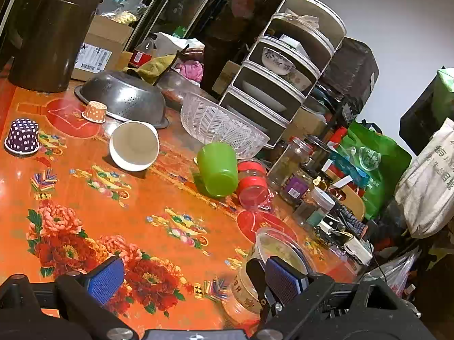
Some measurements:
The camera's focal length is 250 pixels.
Query: Next: the white cup near (x=133, y=146) or the orange cup near (x=94, y=111), which is closer to the camera? Answer in a sentence.
Result: Of the orange cup near (x=94, y=111) and the white cup near (x=133, y=146), the one nearer the lens is the white cup.
Query: Compare the depth of the metal colander near (x=125, y=98) and the green cup near (x=218, y=169); which is closer to the camera? Answer in a sentence.
Result: Out of the metal colander near (x=125, y=98) and the green cup near (x=218, y=169), closest to the camera is the green cup.
Query: Seen from the camera, which is farther off, the brown jug near (x=53, y=34) or the purple dotted cup near (x=22, y=136)? Answer in a sentence.
Result: Of the brown jug near (x=53, y=34) and the purple dotted cup near (x=22, y=136), the more distant from the viewpoint is the brown jug.
Query: Can the hand, opened 2 inches, get around the green cup near (x=218, y=169)? (Y/N)
Result: N.
